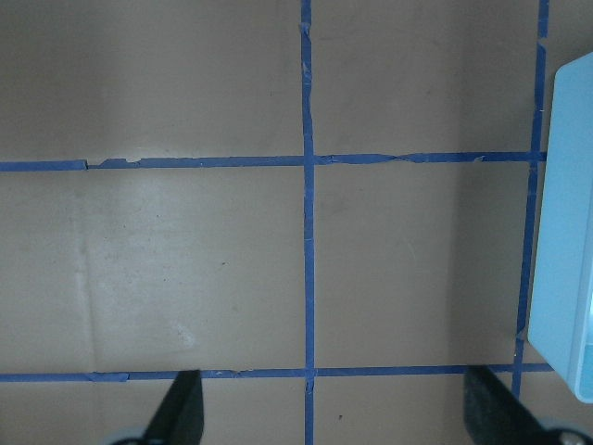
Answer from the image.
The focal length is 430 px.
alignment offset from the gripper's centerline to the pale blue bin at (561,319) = right 244 millimetres, then down 66 millimetres
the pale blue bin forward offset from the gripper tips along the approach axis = 256 millimetres
